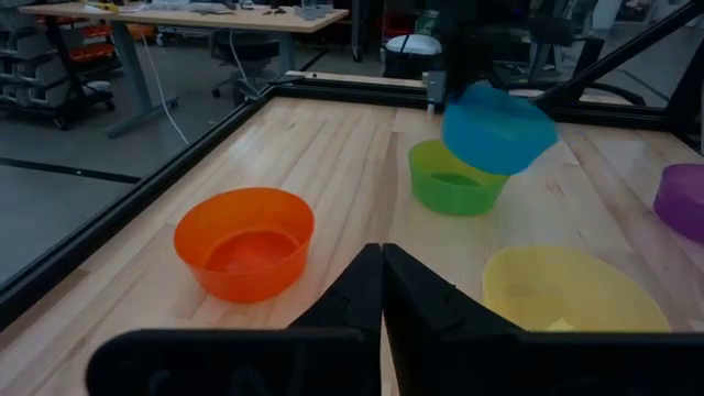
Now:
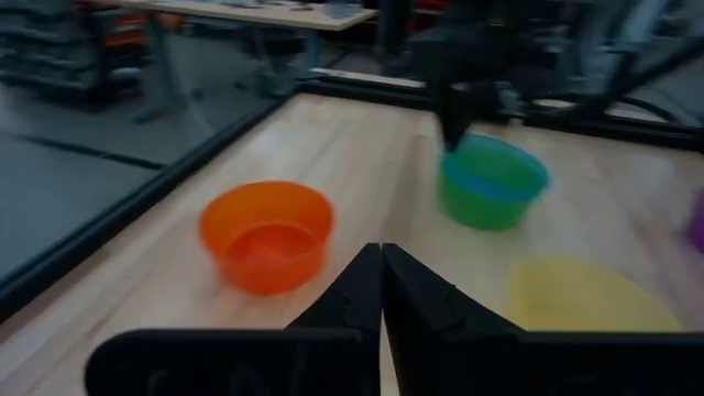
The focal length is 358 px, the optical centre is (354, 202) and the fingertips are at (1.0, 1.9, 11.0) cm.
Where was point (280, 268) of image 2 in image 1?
[261, 274]
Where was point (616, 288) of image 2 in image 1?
[594, 271]
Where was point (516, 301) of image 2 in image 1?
[495, 286]
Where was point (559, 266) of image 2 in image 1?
[534, 251]
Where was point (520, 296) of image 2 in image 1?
[499, 281]
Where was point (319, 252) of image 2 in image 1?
[301, 255]
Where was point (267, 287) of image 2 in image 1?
[250, 295]
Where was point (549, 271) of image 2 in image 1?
[525, 255]
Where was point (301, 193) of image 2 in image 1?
[279, 197]
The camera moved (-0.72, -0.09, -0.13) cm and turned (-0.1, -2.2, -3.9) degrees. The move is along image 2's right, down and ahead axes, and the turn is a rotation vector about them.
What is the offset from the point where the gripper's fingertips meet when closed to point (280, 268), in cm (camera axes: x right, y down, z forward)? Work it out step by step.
Same point in image 1: (261, 274)
Lens distortion: small
With the camera's turn undone = (261, 274) rotated by (0.1, 2.2, 3.9) degrees = (271, 267)
Disparity in x = 271 − 280 = -9 px, too small to triangulate
Estimated depth ≈ 28.4 cm
Right of the camera = (x − centre x) × depth / focal length = (280 − 354) × 28.4 / 358 = -5.9 cm
Down from the camera = (y − centre y) × depth / focal length = (268 − 202) × 28.4 / 358 = 5.2 cm
From the fingertips = (right, down, depth) − fingertips = (-5.9, 5.2, 28.4) − (1.0, 1.9, 11.0) = (-6.9, 3.3, 17.4) cm
Between the fingers? no
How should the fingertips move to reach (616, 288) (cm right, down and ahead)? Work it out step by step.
Same point in image 1: (594, 271)
Lens distortion: small
With the camera's turn undone = (594, 271) rotated by (0.1, 2.2, 3.9) degrees = (609, 289)
Disparity in x = 609 − 616 = -7 px, too small to triangulate
Estimated depth ≈ 27.7 cm
Right of the camera ≈ 20.6 cm
Down from the camera ≈ 6.8 cm
From the fingertips = (right, down, depth) − fingertips = (20.6, 6.8, 27.7) − (1.0, 1.9, 11.0) = (19.6, 4.9, 16.7) cm
Between the fingers? no
